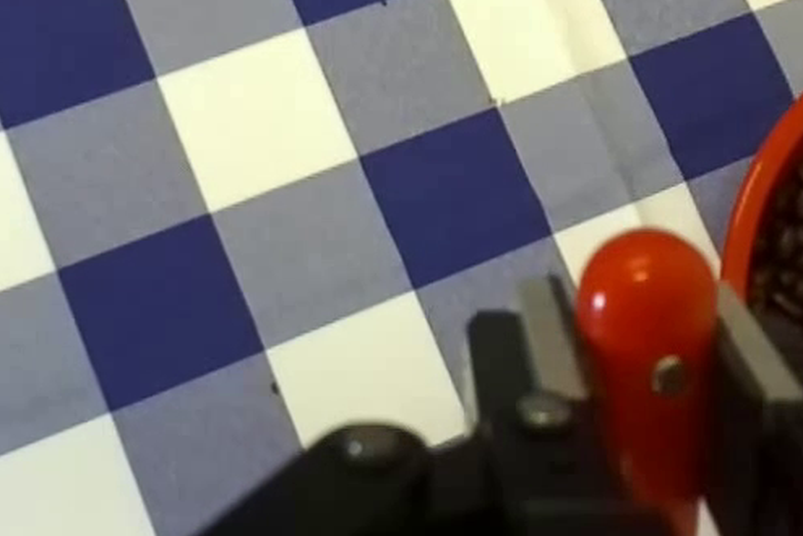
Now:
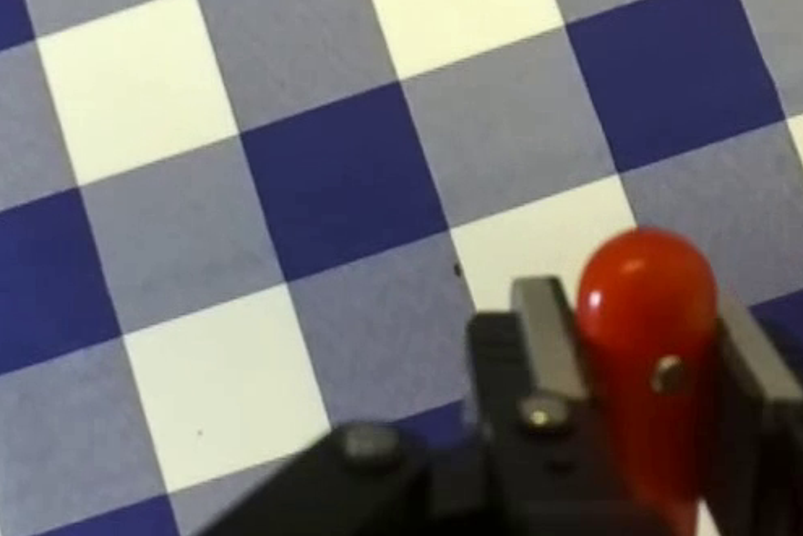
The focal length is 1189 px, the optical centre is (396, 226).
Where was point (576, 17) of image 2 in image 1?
[368, 149]
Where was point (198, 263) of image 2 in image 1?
[20, 399]
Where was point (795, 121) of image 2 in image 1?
[560, 235]
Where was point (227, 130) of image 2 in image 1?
[44, 268]
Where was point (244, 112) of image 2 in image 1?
[60, 249]
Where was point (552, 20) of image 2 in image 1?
[346, 153]
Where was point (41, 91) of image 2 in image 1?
out of view
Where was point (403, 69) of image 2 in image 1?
[212, 202]
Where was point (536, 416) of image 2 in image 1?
on the gripper
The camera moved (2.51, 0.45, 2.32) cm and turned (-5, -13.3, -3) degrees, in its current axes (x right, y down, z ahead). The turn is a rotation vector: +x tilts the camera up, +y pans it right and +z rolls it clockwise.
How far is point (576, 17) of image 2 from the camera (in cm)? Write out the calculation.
Same point in image 1: (368, 149)
Lens distortion: small
Without the rotation = (368, 149) rotated by (5, 13.3, 3) degrees = (656, 47)
Shift in x = 656 − 576 = 80 px
Pixels from centre = 656 − 396 = 260 px
Depth = (focal length × move right − pixels from centre × move ahead) / shift = (1189 × 2.51 − 260 × 2.32) / 80 = (2984.39 − 603.2) / 80 = 2381.19 / 80 = 29.8 cm
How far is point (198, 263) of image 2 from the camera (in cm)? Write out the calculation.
Same point in image 1: (20, 399)
Lens distortion: small
Without the rotation = (20, 399) rotated by (5, 13.3, 3) degrees = (304, 277)
Shift in x = 304 − 198 = 106 px
Pixels from centre = 304 − 396 = -92 px
Depth = (focal length × move right − pixels from centre × move ahead) / shift = (1189 × 2.51 − (-92) × 2.32) / 106 = (2984.39 − (-213.44)) / 106 = 3197.83 / 106 = 30.2 cm
